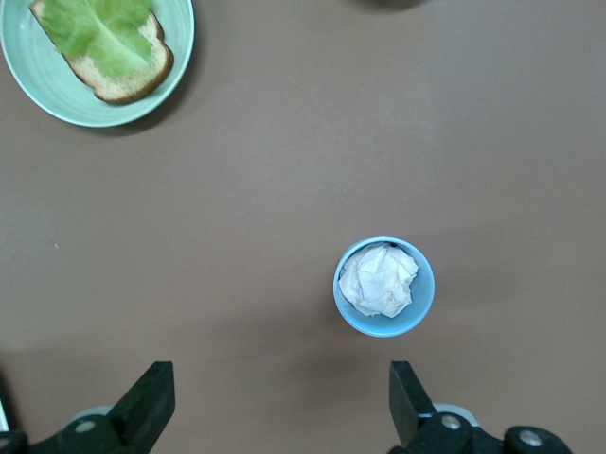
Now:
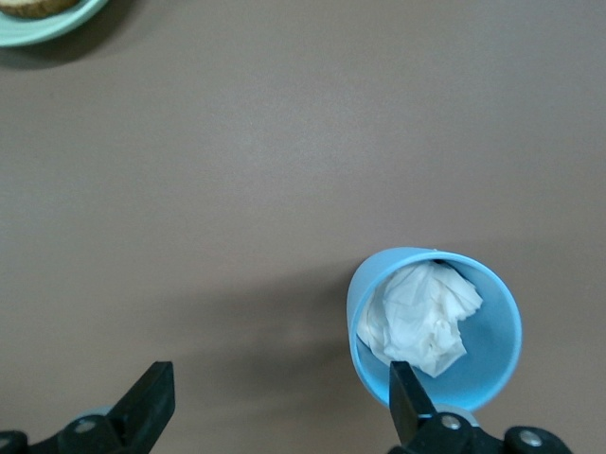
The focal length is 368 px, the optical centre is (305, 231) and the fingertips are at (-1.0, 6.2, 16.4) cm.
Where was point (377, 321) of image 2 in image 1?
[355, 286]
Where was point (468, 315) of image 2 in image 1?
[412, 278]
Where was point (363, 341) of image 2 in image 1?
[348, 300]
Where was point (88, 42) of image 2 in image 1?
[159, 115]
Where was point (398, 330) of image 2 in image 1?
[367, 289]
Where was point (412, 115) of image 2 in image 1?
[377, 148]
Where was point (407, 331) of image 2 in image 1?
[374, 290]
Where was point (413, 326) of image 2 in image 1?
[377, 287]
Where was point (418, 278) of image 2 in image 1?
[379, 255]
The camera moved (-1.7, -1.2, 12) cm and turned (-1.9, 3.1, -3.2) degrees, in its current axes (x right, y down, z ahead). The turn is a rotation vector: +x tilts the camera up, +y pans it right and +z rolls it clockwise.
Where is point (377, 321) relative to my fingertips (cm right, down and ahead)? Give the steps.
Same point in image 1: (355, 286)
Lens distortion: small
Corrected for the turn = (355, 286) rotated by (1.9, -3.1, 3.2) degrees = (332, 275)
Parallax in y = 275 - 321 = -46 px
Pixels from centre = 275 - 231 = 44 px
Depth = (focal length × move down - pixels from centre × move ahead) / parallax = (368 × (-1.2) - 44 × 12) / (-46) = (-441.6 - 528) / (-46) = -969.6 / (-46) = 21.1 cm
Right of the camera = (x - centre x) × depth / focal length = (377 - 305) × 21.1 / 368 = 4.1 cm
Down from the camera = (y - centre y) × depth / focal length = (321 - 231) × 21.1 / 368 = 5.2 cm
Offset = (right, down, depth) - fingertips = (4.1, 5.2, 21.1) - (-1.0, 6.2, 16.4) = (5.1, -1.0, 4.7) cm
Between the fingers? no
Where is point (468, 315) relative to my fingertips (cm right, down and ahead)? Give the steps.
Same point in image 1: (412, 278)
Lens distortion: small
Corrected for the turn = (412, 278) rotated by (1.9, -3.1, 3.2) degrees = (388, 270)
Parallax in x = 388 - 468 = -80 px
Pixels from centre = 388 - 305 = 83 px
Depth = (focal length × move right - pixels from centre × move ahead) / parallax = (368 × (-1.7) - 83 × 12) / (-80) = (-625.6 - 996) / (-80) = -1621.6 / (-80) = 20.3 cm
Right of the camera = (x - centre x) × depth / focal length = (468 - 305) × 20.3 / 368 = 9.0 cm
Down from the camera = (y - centre y) × depth / focal length = (315 - 231) × 20.3 / 368 = 4.6 cm
Offset = (right, down, depth) - fingertips = (9.0, 4.6, 20.3) - (-1.0, 6.2, 16.4) = (10.0, -1.6, 3.9) cm
Between the fingers? no
